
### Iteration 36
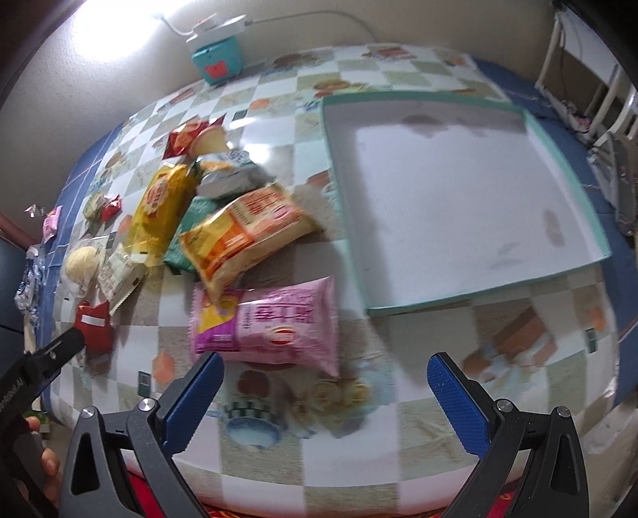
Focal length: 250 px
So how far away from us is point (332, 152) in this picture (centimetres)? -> 21.4 cm
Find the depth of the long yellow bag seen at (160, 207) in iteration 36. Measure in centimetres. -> 18.2 cm

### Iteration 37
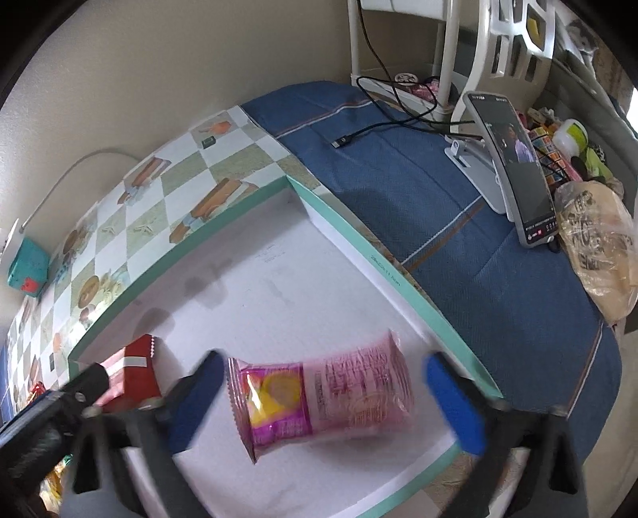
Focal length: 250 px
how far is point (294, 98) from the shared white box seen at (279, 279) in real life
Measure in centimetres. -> 33.1 cm
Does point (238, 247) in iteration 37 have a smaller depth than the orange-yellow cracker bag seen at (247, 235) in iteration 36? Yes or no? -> No
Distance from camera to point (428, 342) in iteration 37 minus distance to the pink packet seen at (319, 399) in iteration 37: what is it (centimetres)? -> 4.2 cm
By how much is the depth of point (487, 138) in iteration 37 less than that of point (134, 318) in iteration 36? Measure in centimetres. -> 3.1 cm
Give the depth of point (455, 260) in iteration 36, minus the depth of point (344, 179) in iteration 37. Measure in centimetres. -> -5.3 cm
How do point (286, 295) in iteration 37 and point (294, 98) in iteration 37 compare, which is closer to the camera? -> Point (286, 295) in iteration 37
